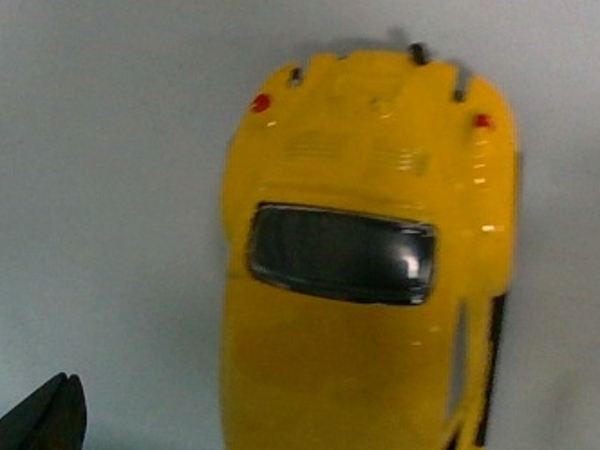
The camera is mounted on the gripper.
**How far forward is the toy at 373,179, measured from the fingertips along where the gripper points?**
about 0.8 cm

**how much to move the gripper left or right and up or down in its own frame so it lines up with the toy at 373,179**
0.1 cm to the right, 2.7 cm up

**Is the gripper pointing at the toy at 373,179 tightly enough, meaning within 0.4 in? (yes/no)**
no

